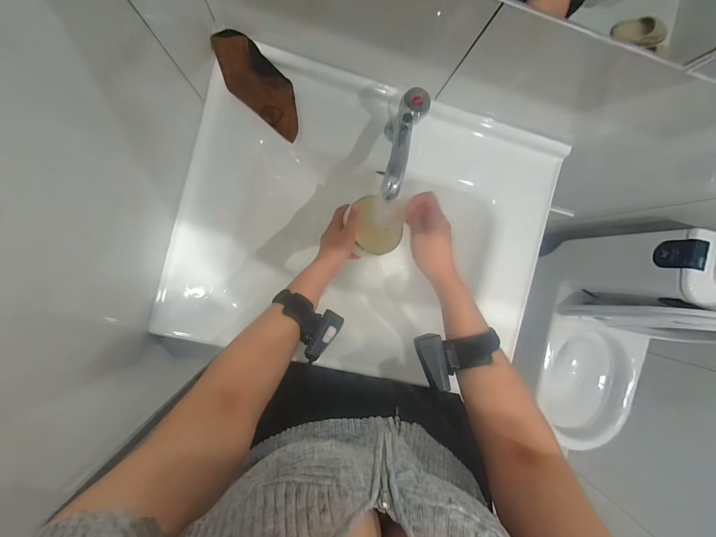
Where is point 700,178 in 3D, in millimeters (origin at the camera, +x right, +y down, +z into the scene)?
(752, -198, 722)

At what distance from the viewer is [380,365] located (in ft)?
1.830

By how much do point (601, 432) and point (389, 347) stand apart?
3.583 ft

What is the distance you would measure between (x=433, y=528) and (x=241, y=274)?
44.8cm

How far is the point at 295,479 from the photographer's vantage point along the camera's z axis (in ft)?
0.717

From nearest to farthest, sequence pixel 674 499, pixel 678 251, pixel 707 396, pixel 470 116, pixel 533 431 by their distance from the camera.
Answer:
pixel 533 431
pixel 470 116
pixel 678 251
pixel 707 396
pixel 674 499

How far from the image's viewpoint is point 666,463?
4.445ft

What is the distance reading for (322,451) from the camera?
241 mm

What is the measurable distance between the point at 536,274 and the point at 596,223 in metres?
0.231

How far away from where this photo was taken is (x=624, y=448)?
152.2 cm

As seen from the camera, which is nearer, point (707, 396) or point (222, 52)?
point (222, 52)

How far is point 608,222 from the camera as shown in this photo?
0.934 metres

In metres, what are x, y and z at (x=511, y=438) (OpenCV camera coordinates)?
(0.163, 0.181, 0.350)

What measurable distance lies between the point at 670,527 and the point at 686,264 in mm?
1339

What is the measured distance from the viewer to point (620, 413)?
1113mm

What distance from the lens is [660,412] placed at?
1362mm

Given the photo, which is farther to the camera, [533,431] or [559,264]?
[559,264]

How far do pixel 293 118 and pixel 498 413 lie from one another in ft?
1.625

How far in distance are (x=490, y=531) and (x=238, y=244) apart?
0.484m

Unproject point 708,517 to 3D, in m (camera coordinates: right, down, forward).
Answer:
(1.278, 0.911, 1.202)

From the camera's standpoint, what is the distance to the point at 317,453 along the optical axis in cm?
23.9

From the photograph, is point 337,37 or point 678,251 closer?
point 337,37

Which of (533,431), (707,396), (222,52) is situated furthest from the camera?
(707,396)
